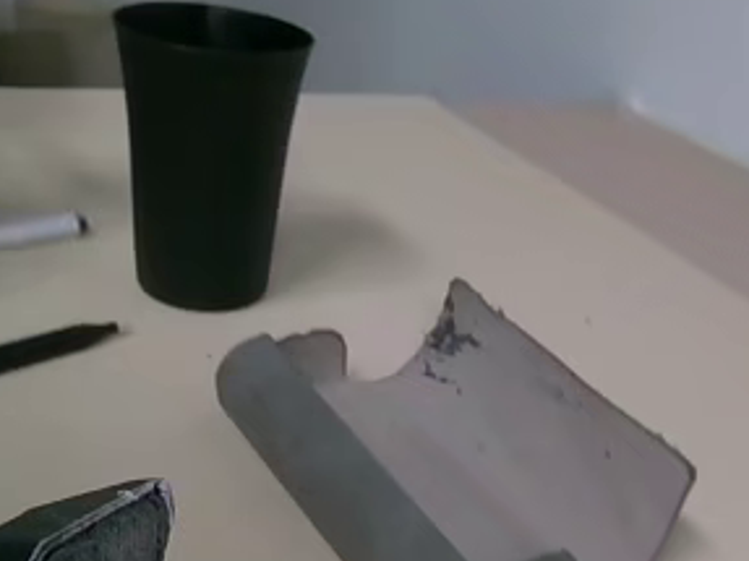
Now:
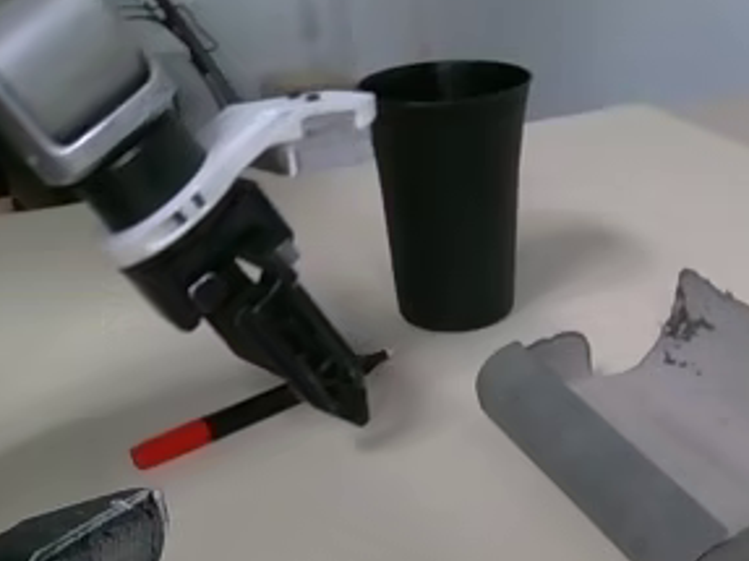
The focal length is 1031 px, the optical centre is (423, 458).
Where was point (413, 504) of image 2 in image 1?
hidden
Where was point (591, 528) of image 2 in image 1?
[330, 554]
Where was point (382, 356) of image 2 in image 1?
[111, 328]
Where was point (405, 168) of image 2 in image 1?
[161, 118]
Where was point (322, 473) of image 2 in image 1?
[22, 460]
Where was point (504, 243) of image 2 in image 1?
[265, 221]
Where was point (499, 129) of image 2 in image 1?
[270, 92]
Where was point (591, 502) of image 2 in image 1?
[333, 527]
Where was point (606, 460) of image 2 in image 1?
[355, 482]
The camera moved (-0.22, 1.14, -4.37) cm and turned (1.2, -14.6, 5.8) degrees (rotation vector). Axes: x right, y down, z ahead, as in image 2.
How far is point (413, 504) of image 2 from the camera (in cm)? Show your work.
In image 1: hidden, so can't triangulate
Depth ≈ 39.4 cm
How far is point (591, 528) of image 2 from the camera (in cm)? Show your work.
In image 1: (330, 554)
Lens distortion: small
Without the rotation = (330, 554) rotated by (-1.2, 14.6, -5.8) degrees = (606, 573)
Shift in y = 573 - 528 = 45 px
Pixels from centre = 573 - 458 = 115 px
Depth = (focal length * move down - pixels from centre * move ahead) / shift = (1031 * 1.14 - 115 * (-4.37)) / 45 = (1175.34 - (-502.55)) / 45 = 1677.89 / 45 = 37.3 cm
